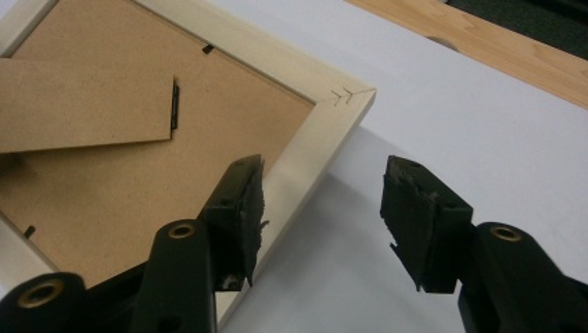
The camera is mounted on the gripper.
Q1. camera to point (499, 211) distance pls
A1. About 208 millimeters

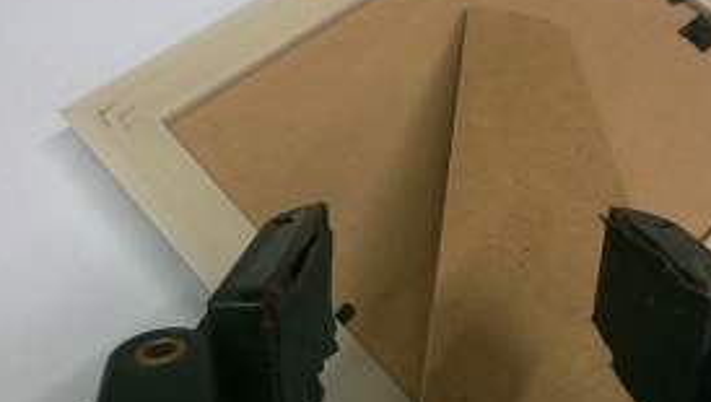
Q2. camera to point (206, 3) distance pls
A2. About 244 millimeters

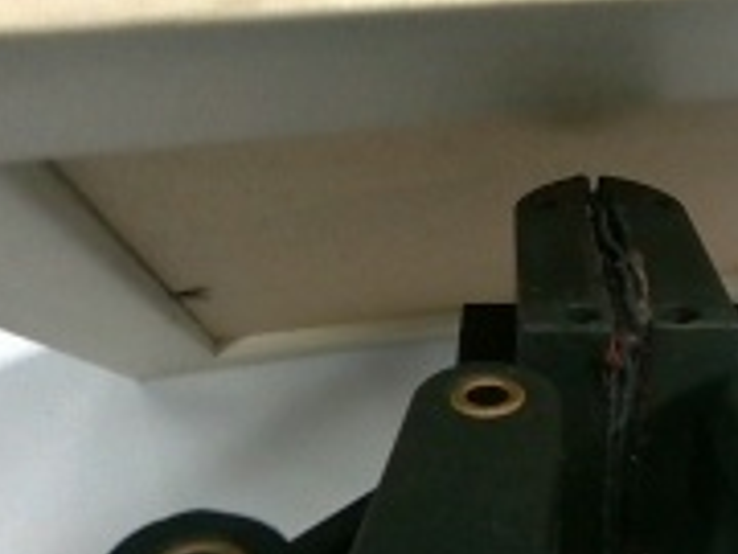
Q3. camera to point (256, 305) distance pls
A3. About 199 millimeters

